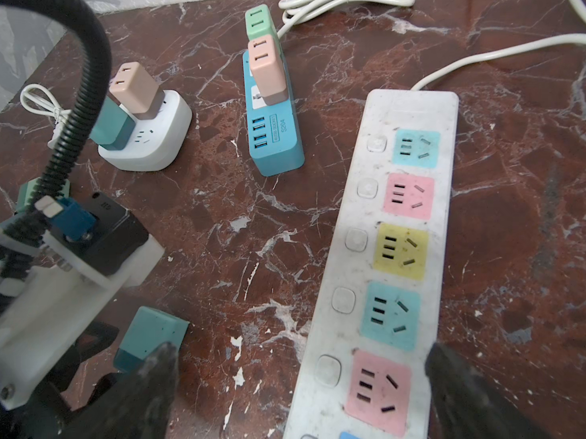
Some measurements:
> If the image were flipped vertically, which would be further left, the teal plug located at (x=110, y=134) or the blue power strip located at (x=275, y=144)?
The teal plug
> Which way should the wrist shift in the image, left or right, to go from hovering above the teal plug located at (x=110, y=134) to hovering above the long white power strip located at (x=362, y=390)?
Right
